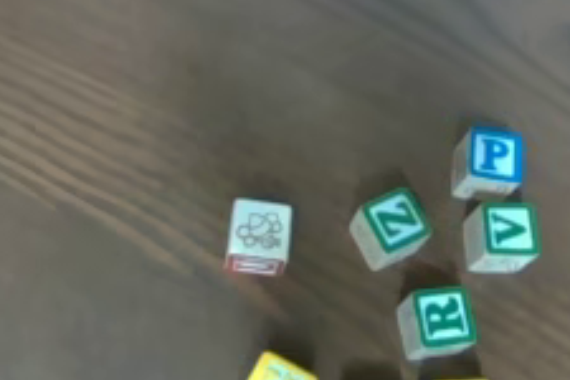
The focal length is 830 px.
If the camera swivels sideways, in which direction, right or left, does the blue-framed cube at (490, 155) get centred before it is lost? -> right
If the image were rotated a full 360 degrees, which side would the blue-framed cube at (490, 155) be on, left or right? -> right
